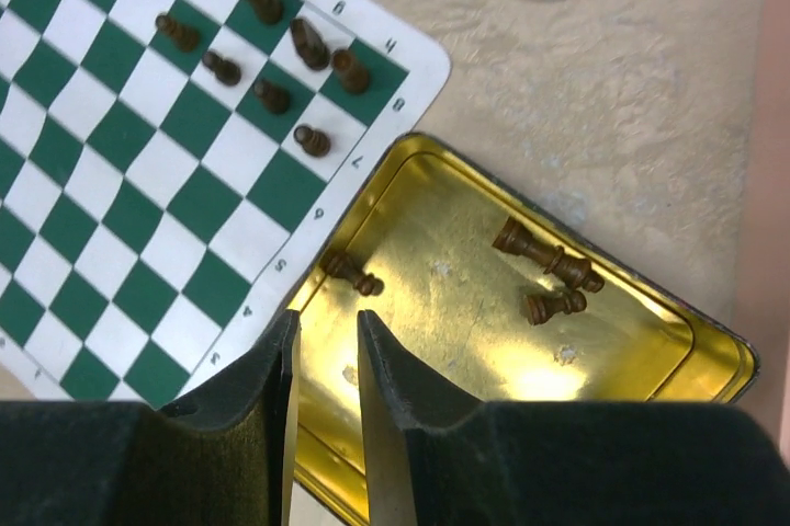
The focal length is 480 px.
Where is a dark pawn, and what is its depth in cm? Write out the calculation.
Location: (226, 70)
Edges: (206, 52), (237, 83)
Size in the image = sqrt((237 - 206)^2 + (83 - 52)^2) = 44 px
Actual size ≈ 2.5 cm
Depth = focal length * actual size / size in the image = 480 * 2.5 / 44 = 27.3 cm
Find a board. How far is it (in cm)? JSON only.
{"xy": [110, 208], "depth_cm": 30.8}
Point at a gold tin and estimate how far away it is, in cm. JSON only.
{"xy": [640, 350], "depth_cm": 23.5}
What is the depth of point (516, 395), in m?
0.25
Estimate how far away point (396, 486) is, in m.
0.07
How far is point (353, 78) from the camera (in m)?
0.25
